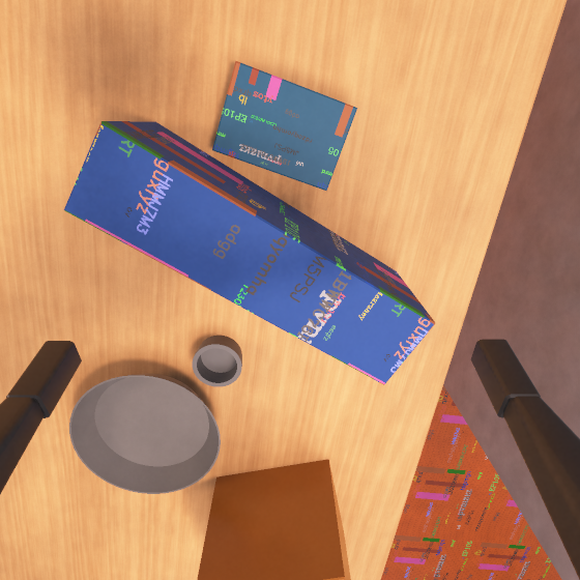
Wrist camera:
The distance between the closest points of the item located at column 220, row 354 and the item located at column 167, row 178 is 60 mm.
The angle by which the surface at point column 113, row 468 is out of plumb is 30°.
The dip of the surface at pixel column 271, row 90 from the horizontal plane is 0°.
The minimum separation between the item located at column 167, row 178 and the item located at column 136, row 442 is 100 mm.
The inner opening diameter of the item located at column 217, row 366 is 28 mm.
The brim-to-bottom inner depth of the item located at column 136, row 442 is 17 mm.
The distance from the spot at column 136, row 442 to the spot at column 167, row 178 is 236 mm.
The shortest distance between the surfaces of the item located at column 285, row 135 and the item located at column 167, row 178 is 5 mm.
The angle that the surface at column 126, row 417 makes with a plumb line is 90°.
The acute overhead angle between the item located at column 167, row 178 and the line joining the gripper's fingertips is 32°.
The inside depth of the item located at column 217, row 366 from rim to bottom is 12 mm.
